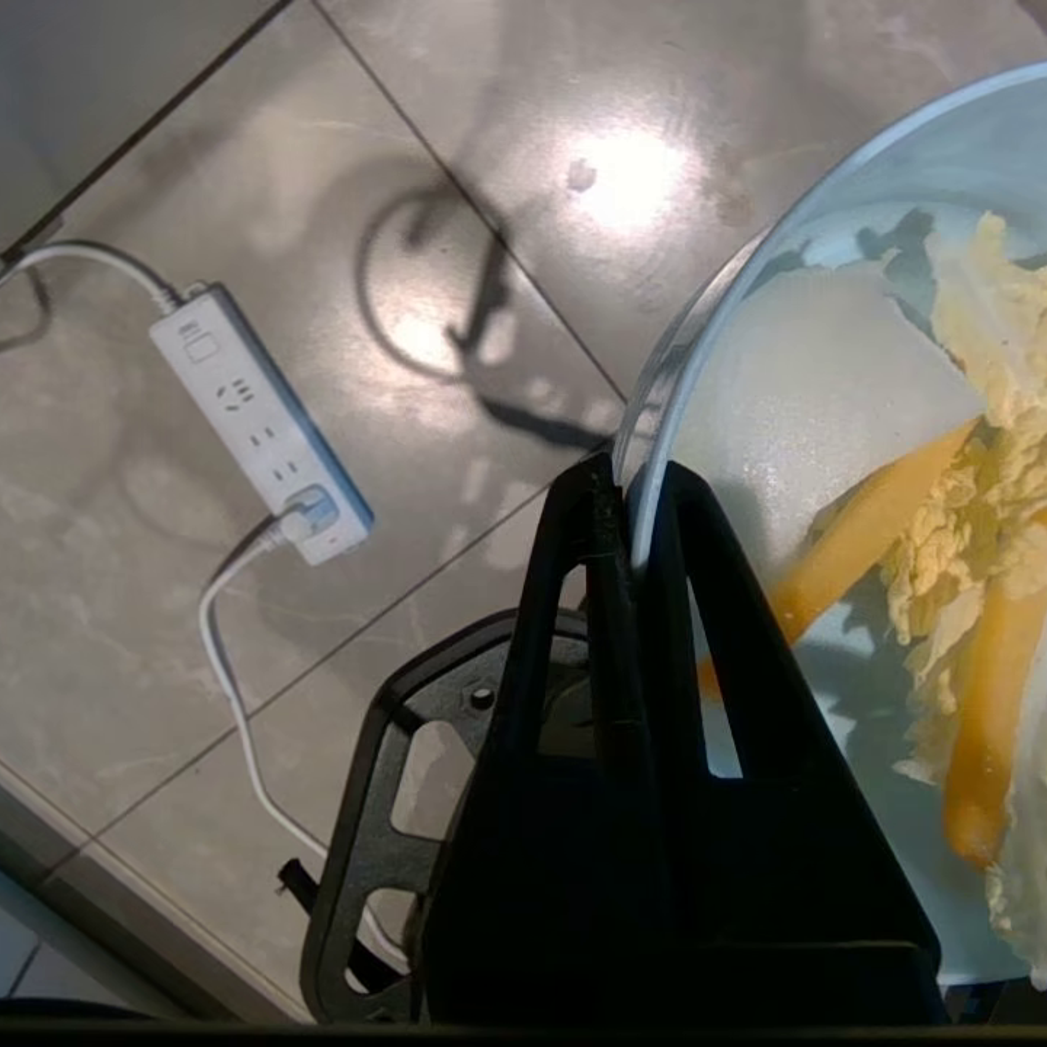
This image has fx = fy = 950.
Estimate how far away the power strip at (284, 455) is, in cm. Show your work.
Physical size ~ 21.5 cm
Edges: (181, 304), (348, 549)
Size in pixels = sqrt((348 - 181)**2 + (549 - 304)**2) = 297 px
Depth = focal length * physical size / size in pixels = 950 * 21.5 / 297 = 68.8 cm
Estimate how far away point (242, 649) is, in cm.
79.9
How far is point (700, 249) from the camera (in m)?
0.71
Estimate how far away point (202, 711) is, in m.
0.82
